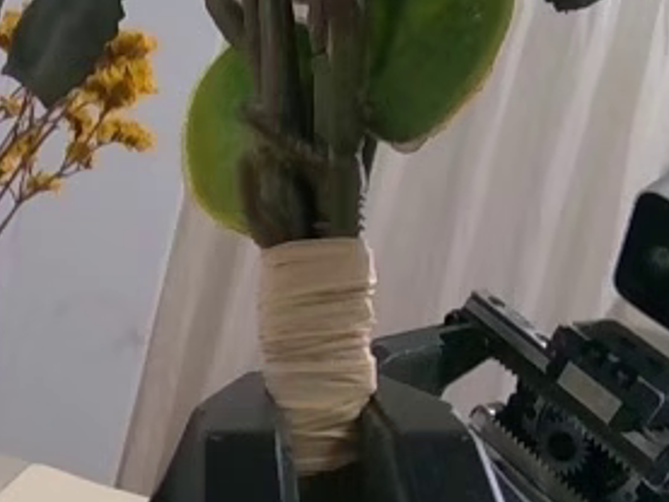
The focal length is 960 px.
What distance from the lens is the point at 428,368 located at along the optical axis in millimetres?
269

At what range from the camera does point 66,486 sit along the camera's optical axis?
70.8 cm

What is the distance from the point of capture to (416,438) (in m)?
0.080

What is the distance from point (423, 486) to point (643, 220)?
0.675 ft

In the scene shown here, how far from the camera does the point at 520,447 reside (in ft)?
0.882

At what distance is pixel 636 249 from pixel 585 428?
5.0 centimetres

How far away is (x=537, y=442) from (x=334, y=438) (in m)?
0.192

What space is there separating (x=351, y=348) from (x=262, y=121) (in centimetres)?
2.3

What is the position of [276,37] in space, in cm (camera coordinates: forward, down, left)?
(9.3, -2.0, 0.6)

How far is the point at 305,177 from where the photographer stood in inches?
3.63

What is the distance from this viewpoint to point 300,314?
0.293ft

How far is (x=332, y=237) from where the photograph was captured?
92mm

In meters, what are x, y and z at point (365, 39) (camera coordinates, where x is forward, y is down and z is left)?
(0.093, -0.020, -0.003)

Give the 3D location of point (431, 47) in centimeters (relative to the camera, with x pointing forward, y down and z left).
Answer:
(9.5, -1.9, -0.9)

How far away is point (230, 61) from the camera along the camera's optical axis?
0.101 metres

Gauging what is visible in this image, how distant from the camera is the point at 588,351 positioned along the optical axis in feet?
0.864
